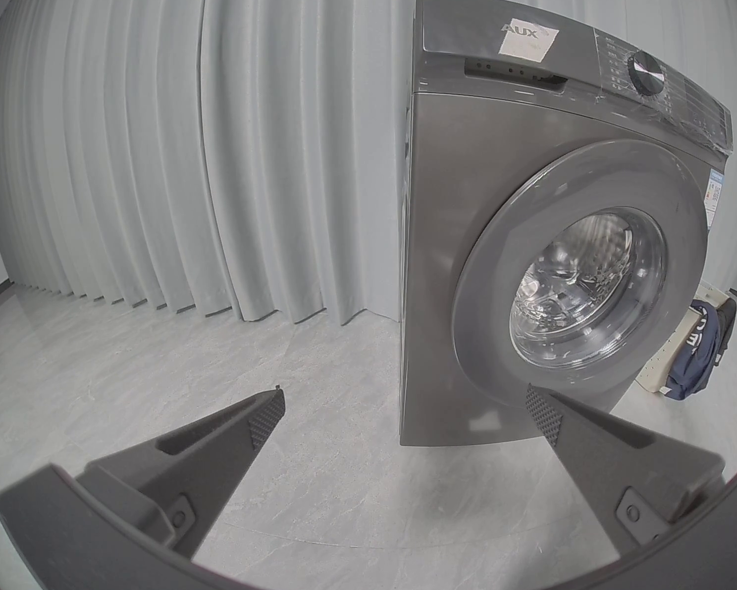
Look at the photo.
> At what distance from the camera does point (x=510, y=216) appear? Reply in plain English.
Depth: 0.245m.
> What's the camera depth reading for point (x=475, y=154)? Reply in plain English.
Depth: 0.240m.
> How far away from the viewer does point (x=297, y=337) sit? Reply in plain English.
Around 0.984m.
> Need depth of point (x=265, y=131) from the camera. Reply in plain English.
Somewhere near 0.656m.
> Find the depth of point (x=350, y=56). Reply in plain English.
It's 0.566m away.
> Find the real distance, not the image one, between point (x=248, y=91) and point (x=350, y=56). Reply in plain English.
I get 0.333m.
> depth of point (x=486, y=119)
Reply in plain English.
It's 0.216m away.
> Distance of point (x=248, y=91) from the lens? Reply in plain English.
Somewhere near 0.613m.
